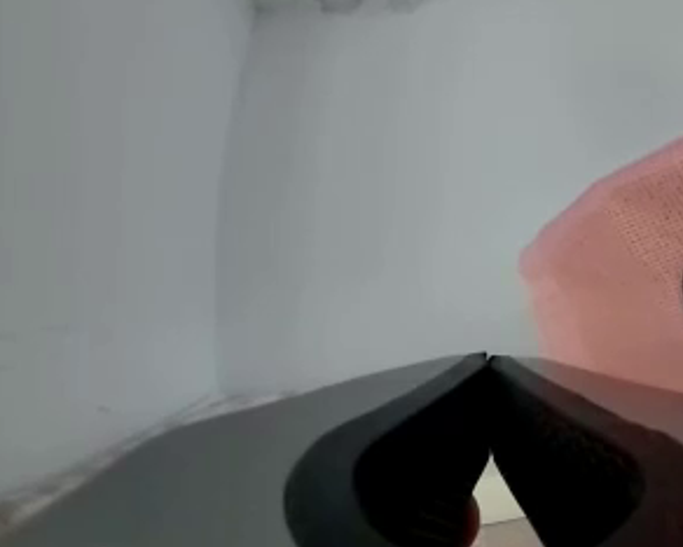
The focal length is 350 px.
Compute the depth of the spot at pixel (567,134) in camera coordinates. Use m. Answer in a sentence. The spot at pixel (567,134) sits 0.845 metres from the camera.
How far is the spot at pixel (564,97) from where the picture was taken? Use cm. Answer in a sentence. The spot at pixel (564,97) is at a depth of 83.8 centimetres.
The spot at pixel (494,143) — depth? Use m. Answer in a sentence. The spot at pixel (494,143) sits 0.898 metres from the camera.
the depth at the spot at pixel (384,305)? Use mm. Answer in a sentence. The distance between the lens and the spot at pixel (384,305) is 982 millimetres.
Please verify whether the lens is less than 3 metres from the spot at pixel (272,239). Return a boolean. true
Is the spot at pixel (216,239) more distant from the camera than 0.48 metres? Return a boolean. true
